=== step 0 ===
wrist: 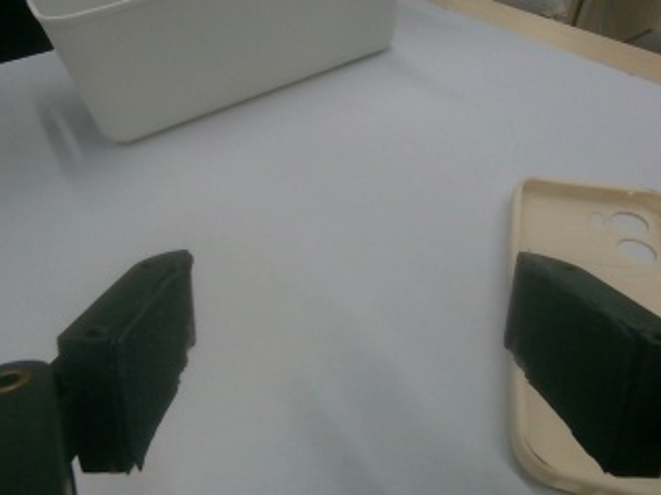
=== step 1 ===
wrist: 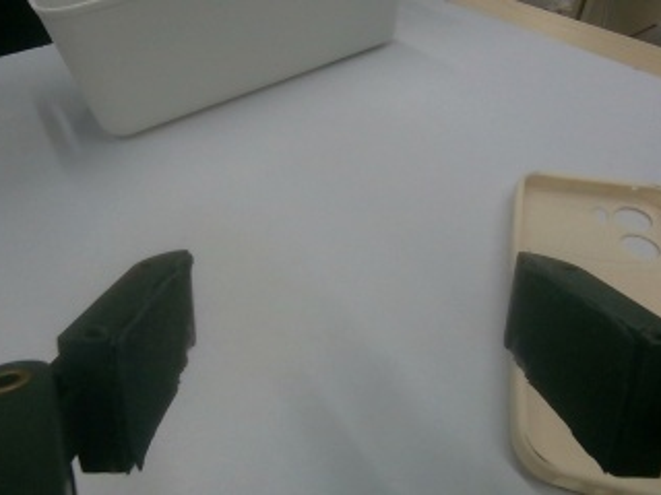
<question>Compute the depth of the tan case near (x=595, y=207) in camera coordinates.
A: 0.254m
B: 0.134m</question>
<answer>A: 0.254m</answer>
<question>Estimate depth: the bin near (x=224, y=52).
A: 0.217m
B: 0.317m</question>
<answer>B: 0.317m</answer>
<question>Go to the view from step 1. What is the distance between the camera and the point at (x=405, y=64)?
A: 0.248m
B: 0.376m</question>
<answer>B: 0.376m</answer>
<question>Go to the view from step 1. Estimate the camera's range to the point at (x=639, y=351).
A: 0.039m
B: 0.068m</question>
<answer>B: 0.068m</answer>
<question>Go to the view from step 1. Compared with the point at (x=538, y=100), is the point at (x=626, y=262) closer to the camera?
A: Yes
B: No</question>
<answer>A: Yes</answer>
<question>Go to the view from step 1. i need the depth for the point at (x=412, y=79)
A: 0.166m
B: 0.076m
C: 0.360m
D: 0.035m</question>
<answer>C: 0.360m</answer>
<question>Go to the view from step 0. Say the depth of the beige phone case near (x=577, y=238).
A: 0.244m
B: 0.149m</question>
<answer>A: 0.244m</answer>
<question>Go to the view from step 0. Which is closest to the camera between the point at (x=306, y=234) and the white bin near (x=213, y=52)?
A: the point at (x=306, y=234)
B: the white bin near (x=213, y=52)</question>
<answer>A: the point at (x=306, y=234)</answer>
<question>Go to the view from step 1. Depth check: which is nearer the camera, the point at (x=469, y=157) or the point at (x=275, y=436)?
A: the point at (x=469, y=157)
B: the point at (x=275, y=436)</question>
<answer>B: the point at (x=275, y=436)</answer>
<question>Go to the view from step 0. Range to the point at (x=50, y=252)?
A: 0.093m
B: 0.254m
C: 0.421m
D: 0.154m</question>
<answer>B: 0.254m</answer>
